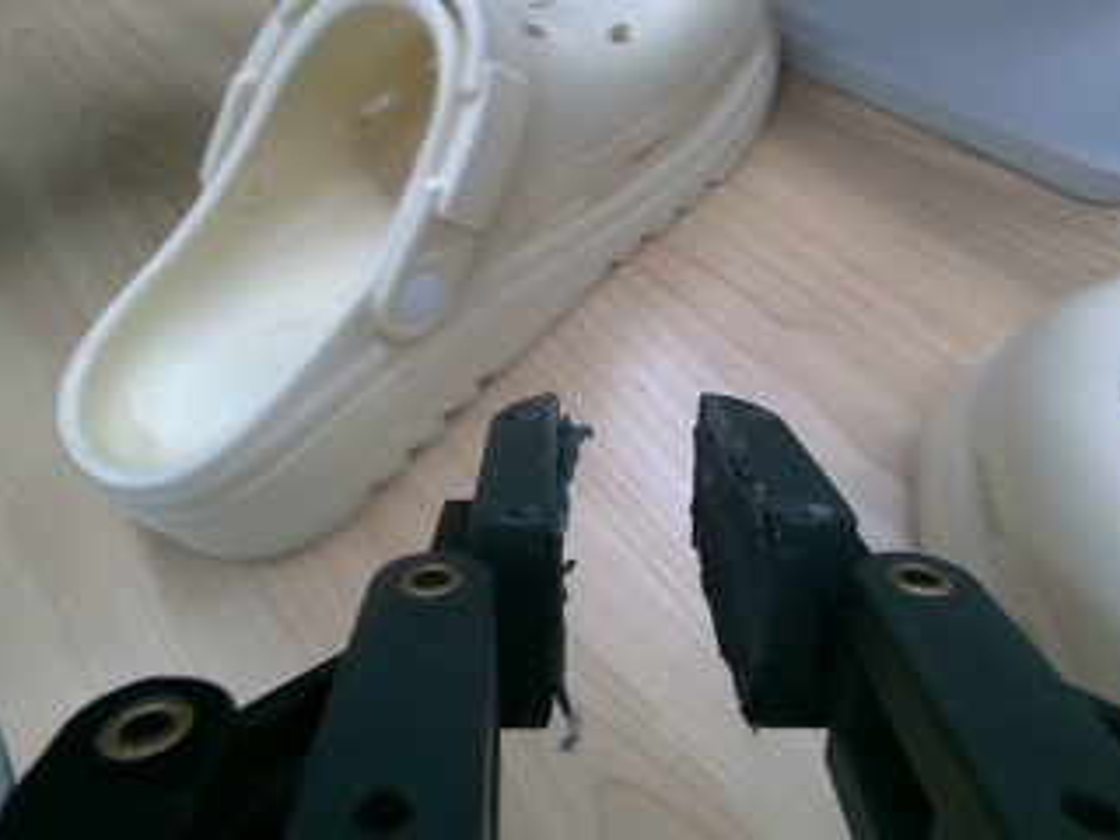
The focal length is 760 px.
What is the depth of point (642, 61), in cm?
21.2
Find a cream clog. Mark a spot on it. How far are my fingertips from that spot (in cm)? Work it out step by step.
Where the fingertips would meet: at (629, 463), depth ≈ 11.2 cm
Cream clog: at (463, 141), depth ≈ 17.5 cm
Forward = object depth - fingertip depth = 17.5 - 11.2 = 6.3 cm
Right of the fingertips ≈ -3.3 cm
Down from the fingertips ≈ -7.0 cm
Straight-line distance = √(forward² + right² + down²) = √(6.3² + (-3.3)² + (-7.0)²) = 10.0 cm
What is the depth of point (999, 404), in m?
0.160
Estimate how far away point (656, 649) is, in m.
0.197
